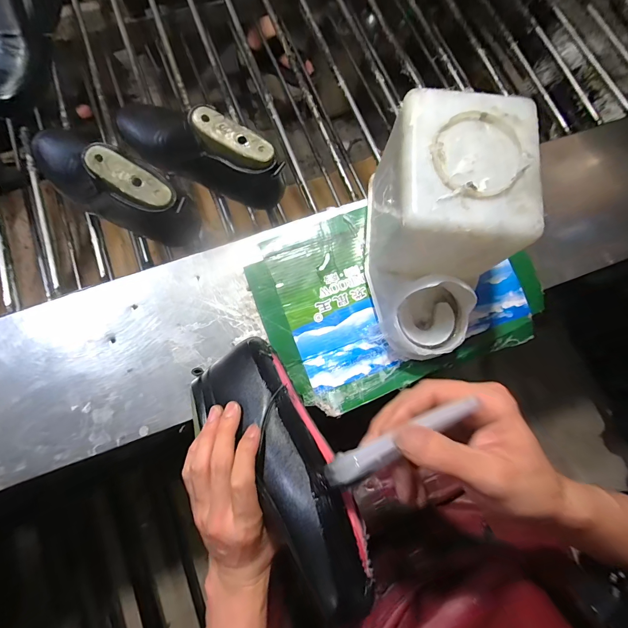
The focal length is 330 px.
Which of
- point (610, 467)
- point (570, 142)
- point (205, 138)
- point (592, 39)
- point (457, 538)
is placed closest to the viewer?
point (457, 538)

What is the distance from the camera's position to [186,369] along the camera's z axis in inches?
17.00

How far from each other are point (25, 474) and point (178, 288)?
0.285 m

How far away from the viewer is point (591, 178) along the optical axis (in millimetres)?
935

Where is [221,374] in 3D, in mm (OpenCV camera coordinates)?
(-101, 66, 365)

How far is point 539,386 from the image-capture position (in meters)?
1.243

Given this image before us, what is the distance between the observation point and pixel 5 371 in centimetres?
42.4

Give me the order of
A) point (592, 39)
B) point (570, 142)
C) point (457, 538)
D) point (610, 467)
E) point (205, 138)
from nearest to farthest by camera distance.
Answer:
point (457, 538)
point (205, 138)
point (592, 39)
point (570, 142)
point (610, 467)

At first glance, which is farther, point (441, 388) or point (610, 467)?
point (610, 467)

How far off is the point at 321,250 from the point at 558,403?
48.37 inches

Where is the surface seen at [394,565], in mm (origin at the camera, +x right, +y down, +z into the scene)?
(94, 291, 387)

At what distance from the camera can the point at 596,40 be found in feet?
2.455

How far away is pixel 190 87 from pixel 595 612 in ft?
4.350

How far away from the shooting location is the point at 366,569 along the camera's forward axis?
0.870 ft

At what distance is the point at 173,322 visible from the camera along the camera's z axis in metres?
0.443

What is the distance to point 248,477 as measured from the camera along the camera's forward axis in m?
0.279

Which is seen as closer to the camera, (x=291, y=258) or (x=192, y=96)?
(x=291, y=258)

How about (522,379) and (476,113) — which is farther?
(522,379)

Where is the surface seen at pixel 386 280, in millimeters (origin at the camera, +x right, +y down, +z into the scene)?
(88, -41, 408)

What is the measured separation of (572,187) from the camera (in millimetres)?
1018

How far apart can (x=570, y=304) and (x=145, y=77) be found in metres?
1.396

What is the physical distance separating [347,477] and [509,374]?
1.186m

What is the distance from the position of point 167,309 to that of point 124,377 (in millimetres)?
100
